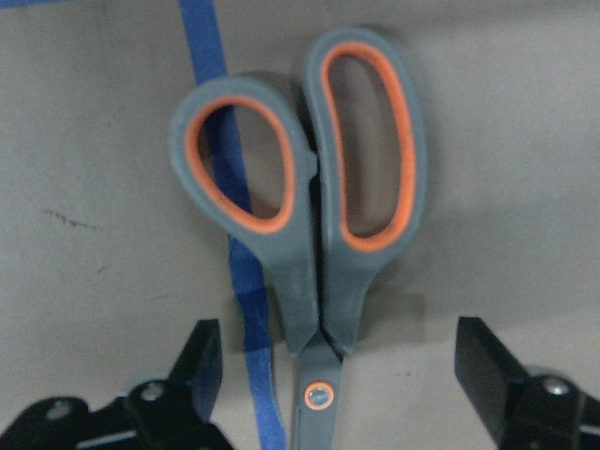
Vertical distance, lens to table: 14.3 centimeters
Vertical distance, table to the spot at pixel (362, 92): 0.0 centimeters
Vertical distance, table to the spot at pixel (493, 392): 4.5 centimeters
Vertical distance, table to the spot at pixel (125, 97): 0.0 centimeters
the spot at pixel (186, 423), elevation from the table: 5.8 centimeters
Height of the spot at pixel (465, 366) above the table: 2.7 centimeters
